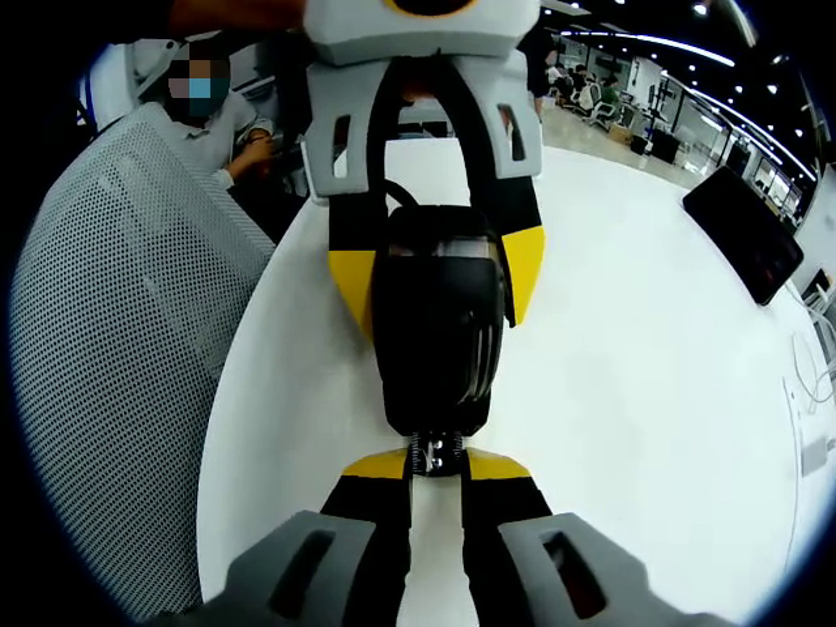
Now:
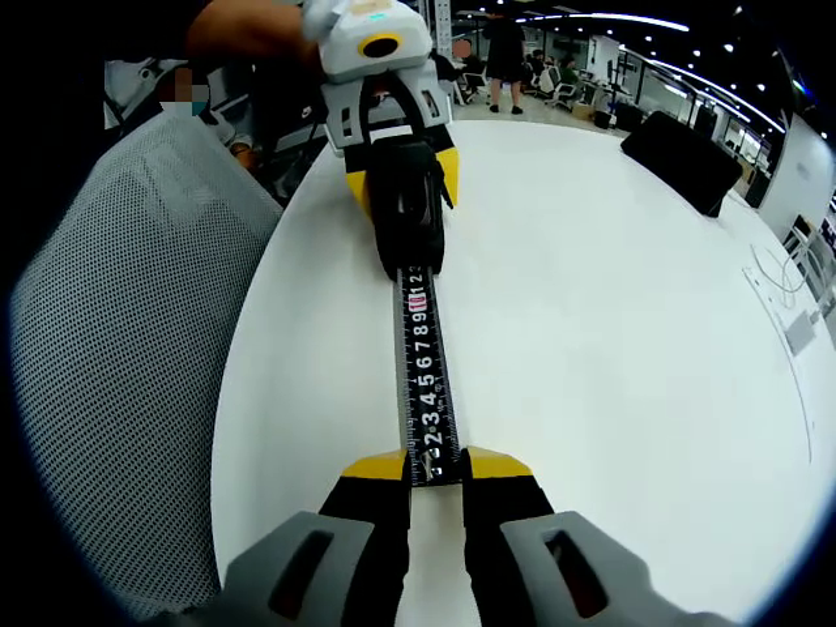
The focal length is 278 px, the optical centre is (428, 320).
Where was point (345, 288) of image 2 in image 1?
[336, 426]
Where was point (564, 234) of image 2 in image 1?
[634, 363]
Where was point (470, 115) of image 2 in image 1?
hidden
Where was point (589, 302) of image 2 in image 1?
[640, 477]
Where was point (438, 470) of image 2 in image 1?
moved
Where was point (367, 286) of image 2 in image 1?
[366, 434]
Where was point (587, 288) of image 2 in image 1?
[643, 456]
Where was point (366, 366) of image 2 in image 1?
hidden
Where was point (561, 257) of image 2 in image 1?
[625, 407]
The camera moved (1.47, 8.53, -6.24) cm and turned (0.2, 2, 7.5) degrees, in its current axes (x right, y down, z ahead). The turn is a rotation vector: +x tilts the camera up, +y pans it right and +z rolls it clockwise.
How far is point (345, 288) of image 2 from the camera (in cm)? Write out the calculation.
Match in image 1: (336, 426)
Lens distortion: too large to triangulate
Depth by eye ≈ 19.2 cm
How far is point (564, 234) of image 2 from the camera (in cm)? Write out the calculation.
Match in image 1: (634, 363)
Lens distortion: too large to triangulate
Depth by eye ≈ 21.1 cm
